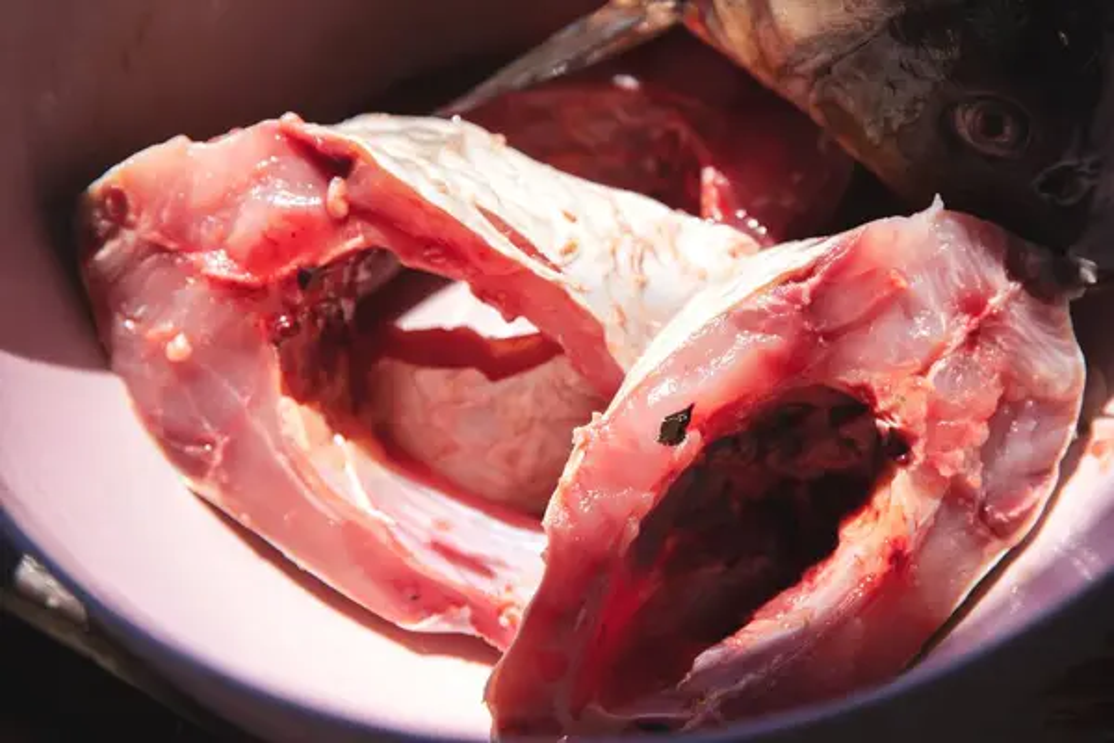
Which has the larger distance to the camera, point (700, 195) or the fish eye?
Point (700, 195)
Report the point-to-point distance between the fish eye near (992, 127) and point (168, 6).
About 7.0 inches
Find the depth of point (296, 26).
About 16.4 inches
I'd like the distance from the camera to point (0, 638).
About 15.6 inches
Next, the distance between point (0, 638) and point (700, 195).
About 7.7 inches
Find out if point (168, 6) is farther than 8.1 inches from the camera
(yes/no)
Yes
